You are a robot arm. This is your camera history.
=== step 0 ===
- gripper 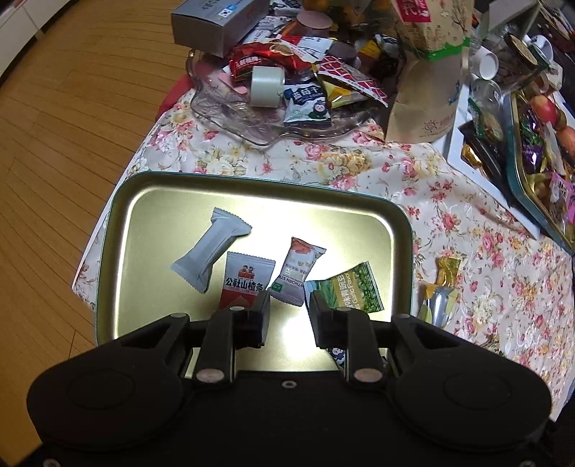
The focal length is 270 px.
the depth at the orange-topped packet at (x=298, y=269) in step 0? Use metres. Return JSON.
{"answer_m": 0.243}
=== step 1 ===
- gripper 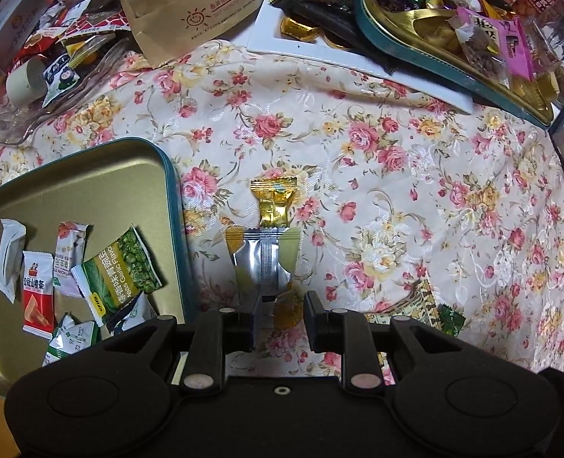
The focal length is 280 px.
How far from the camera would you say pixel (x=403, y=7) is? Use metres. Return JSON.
{"answer_m": 0.163}
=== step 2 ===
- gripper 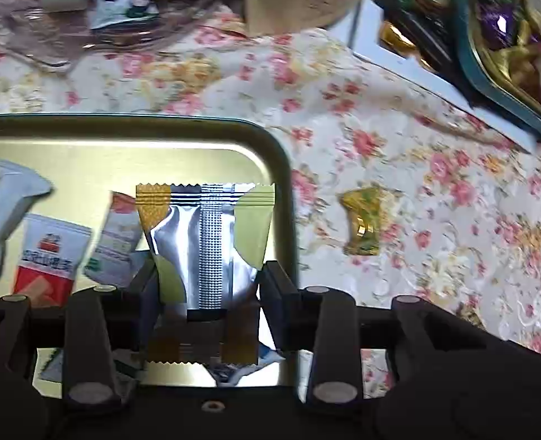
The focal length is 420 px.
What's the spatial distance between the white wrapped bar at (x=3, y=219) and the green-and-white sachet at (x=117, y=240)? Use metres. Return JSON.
{"answer_m": 0.075}
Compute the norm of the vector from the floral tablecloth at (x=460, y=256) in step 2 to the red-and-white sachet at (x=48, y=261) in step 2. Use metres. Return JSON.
{"answer_m": 0.317}
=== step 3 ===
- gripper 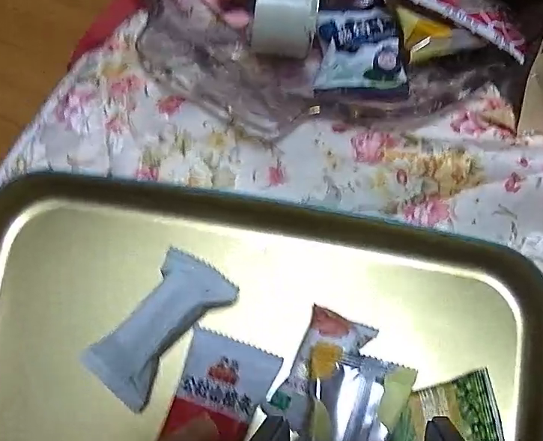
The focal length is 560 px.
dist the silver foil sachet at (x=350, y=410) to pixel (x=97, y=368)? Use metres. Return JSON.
{"answer_m": 0.122}
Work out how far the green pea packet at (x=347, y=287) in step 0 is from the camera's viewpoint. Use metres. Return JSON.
{"answer_m": 0.246}
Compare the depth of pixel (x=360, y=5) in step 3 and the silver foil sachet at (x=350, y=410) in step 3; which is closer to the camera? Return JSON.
{"answer": "silver foil sachet at (x=350, y=410) in step 3"}
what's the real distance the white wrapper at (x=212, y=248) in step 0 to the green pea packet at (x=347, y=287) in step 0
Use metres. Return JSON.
{"answer_m": 0.129}
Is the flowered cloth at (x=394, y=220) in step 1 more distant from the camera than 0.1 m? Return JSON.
{"answer": true}
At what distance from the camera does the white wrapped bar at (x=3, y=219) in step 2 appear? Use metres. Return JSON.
{"answer_m": 0.218}
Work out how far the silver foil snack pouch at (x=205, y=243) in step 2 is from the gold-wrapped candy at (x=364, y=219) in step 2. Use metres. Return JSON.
{"answer_m": 0.194}
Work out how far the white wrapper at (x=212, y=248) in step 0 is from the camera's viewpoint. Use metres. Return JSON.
{"answer_m": 0.228}
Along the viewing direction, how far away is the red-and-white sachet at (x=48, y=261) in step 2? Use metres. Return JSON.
{"answer_m": 0.233}
